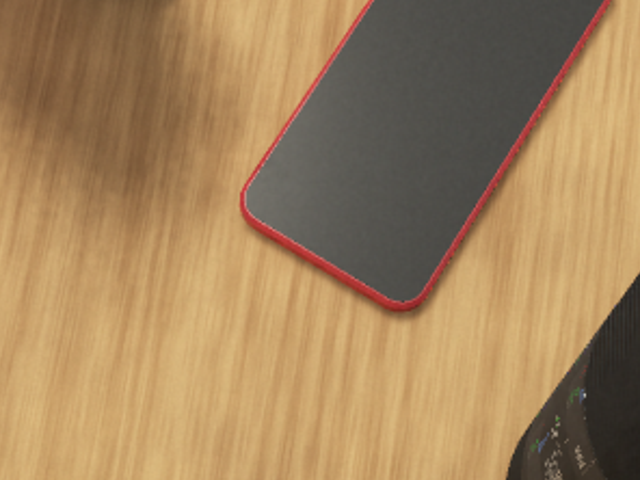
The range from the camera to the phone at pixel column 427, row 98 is 72.5 cm.
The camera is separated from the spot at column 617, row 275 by 71.7 cm.
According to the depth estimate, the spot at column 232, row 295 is 70.7 cm from the camera.
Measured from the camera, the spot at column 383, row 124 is 72.1 cm away.
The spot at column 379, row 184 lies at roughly 71.4 cm from the camera.
